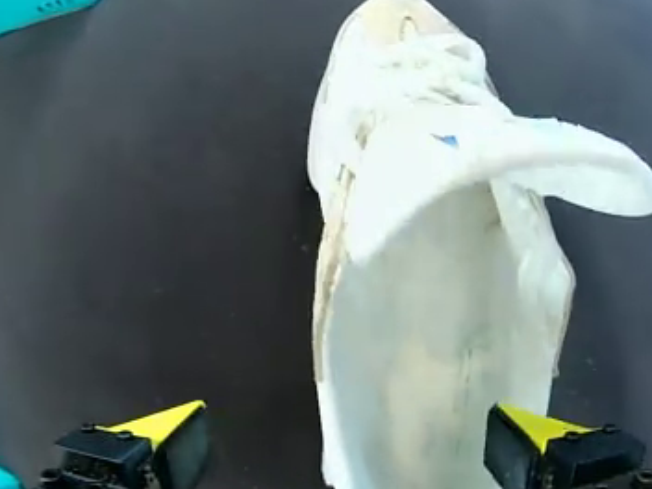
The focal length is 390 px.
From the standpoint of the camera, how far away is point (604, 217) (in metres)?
0.22

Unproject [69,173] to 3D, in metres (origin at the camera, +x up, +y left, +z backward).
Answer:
(0.053, 0.186, -0.236)

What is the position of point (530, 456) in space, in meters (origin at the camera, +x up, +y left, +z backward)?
(-0.048, -0.046, -0.071)

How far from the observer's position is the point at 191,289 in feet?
0.72

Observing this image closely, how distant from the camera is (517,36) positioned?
0.794 ft

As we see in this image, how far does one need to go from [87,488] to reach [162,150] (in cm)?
21.9

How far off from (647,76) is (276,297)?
358mm

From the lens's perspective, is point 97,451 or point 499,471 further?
point 499,471

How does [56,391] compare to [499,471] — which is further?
[56,391]

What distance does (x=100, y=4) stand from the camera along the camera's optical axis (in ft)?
0.87

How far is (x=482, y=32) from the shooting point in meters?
0.24

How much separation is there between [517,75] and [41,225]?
358 millimetres

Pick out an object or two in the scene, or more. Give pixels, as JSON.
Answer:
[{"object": "shoe", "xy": [439, 345]}]

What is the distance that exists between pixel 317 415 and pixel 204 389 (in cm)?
6.7

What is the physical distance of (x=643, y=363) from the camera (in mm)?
200

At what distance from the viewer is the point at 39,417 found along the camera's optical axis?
20.9 cm

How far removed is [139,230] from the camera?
0.745 feet

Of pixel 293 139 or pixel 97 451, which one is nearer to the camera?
pixel 97 451
